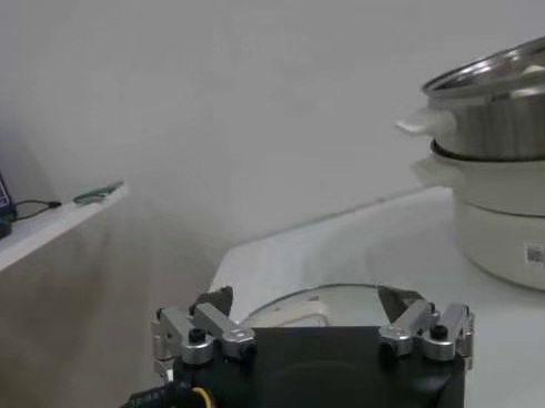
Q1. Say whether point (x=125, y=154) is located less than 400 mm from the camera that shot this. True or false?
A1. False

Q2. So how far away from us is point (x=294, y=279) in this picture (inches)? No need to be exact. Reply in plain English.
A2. Seen from the camera, point (x=294, y=279) lies at a depth of 22 in.

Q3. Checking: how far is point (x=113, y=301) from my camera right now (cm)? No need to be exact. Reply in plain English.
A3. The z-distance from the camera to point (x=113, y=301) is 89 cm.

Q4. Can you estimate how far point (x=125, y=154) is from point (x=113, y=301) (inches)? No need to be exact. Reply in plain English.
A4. A straight line from point (x=113, y=301) to point (x=125, y=154) would be 14 in long.

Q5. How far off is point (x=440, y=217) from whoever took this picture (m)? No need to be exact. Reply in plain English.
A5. The distance between the lens and point (x=440, y=217) is 0.58 m.

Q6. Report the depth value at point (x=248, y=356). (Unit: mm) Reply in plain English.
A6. Along the camera's viewing axis, point (x=248, y=356) is 155 mm out.

